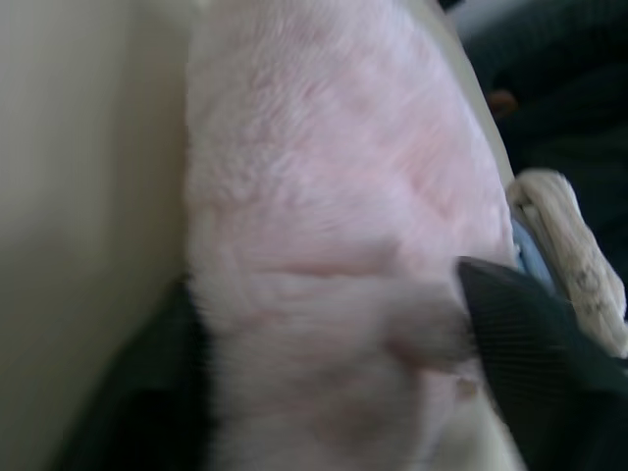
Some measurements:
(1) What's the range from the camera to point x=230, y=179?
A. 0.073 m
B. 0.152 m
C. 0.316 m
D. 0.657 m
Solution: A
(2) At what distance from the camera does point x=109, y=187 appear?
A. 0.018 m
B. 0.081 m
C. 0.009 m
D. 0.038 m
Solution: B
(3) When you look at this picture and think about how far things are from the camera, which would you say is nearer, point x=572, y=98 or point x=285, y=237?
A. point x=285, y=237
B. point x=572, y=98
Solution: A
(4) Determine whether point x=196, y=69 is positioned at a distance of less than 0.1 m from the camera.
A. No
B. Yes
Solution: B
